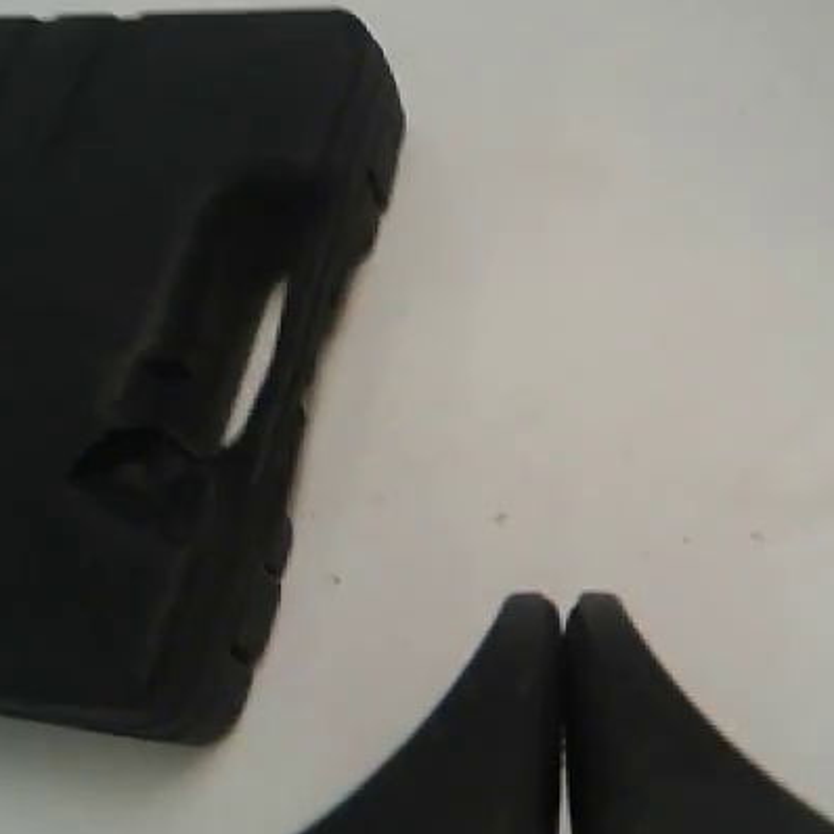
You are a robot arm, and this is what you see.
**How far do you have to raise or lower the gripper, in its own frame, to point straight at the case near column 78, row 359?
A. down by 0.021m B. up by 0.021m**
A.

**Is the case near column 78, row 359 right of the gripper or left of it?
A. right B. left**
B.

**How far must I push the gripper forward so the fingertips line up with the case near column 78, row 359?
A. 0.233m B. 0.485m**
A.

